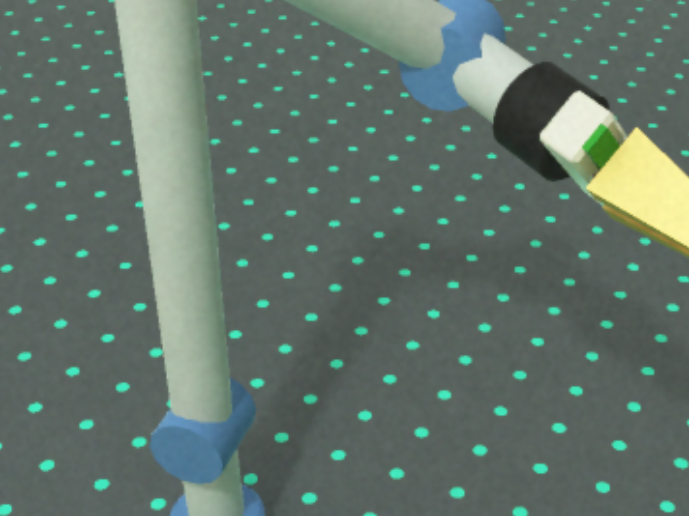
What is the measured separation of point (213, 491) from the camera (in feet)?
2.73

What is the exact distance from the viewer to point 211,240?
0.71m

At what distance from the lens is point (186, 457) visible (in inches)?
31.41

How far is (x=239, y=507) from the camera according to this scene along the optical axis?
2.818 feet

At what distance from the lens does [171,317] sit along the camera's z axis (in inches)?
28.98

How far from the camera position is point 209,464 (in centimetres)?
79.4

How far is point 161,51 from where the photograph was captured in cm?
62.4
